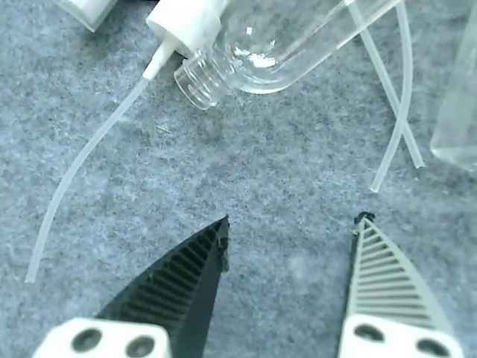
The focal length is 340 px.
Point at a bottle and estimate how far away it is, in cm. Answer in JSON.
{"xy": [270, 41], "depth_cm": 13.5}
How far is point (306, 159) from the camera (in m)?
0.132
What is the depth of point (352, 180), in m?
0.129
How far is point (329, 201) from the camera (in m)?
0.130
